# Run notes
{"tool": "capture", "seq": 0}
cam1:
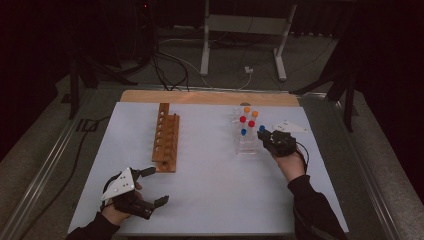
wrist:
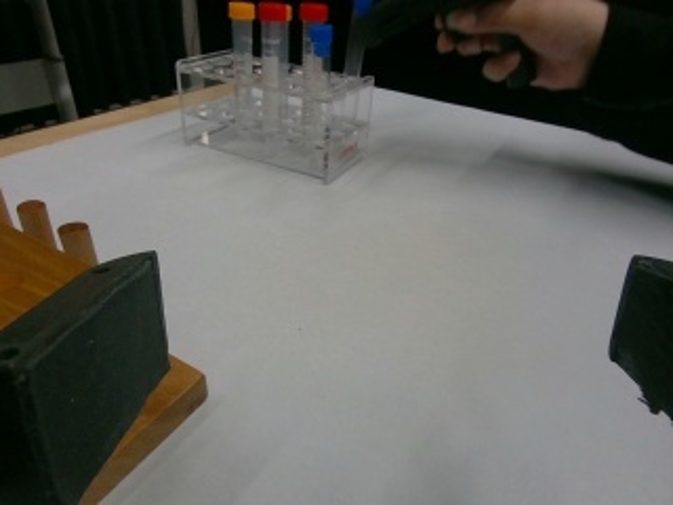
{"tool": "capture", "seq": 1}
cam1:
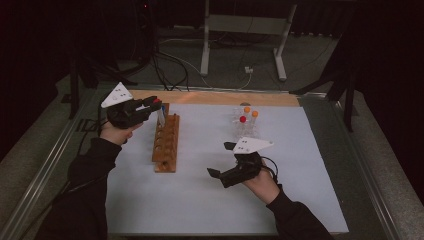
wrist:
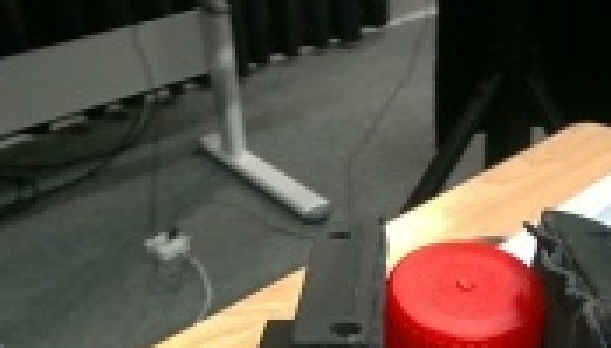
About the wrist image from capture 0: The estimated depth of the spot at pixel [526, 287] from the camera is 28 centimetres.
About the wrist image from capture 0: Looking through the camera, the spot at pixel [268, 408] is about 20 centimetres away.
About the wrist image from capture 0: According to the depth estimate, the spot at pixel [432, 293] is 27 centimetres from the camera.
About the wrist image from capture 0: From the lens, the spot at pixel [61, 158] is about 39 centimetres away.
